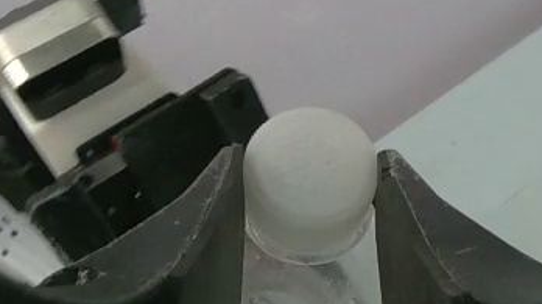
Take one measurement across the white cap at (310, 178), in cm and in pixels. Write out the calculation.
True size ≈ 3.6 cm
Edges: (310, 108), (310, 262)
Apparent size = 262 - 108 = 154 px
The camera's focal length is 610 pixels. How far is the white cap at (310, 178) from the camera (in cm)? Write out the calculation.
Distance from the camera = focal length * true size / apparent size = 610 * 3.6 / 154 = 14.3 cm
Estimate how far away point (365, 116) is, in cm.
95.9
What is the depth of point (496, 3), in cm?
98.1
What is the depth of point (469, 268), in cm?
7.5
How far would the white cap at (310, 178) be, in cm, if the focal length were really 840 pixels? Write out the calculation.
Distance from the camera = focal length * true size / apparent size = 840 * 3.6 / 154 = 19.6 cm
